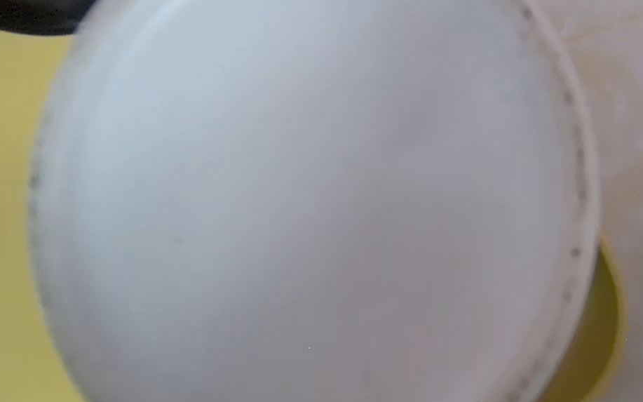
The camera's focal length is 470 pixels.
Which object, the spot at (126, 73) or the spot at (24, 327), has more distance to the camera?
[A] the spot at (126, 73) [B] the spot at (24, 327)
B

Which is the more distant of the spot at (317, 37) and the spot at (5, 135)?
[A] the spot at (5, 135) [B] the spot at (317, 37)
A

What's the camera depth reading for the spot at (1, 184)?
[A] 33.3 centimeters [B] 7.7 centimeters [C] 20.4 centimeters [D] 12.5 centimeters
C

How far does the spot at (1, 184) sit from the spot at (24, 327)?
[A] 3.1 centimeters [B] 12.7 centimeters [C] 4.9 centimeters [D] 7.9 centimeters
C

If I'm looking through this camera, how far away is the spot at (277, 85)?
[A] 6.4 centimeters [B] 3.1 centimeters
A

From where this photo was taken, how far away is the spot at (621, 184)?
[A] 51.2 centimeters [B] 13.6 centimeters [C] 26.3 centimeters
B

